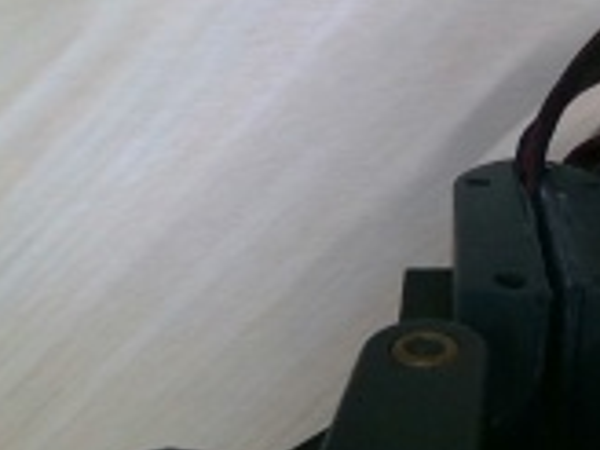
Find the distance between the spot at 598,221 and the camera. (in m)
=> 0.091
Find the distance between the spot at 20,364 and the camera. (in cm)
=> 14.3
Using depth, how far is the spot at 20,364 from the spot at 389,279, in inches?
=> 2.5
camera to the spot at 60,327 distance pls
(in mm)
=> 142
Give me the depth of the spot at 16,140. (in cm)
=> 14.5
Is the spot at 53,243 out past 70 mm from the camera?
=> yes
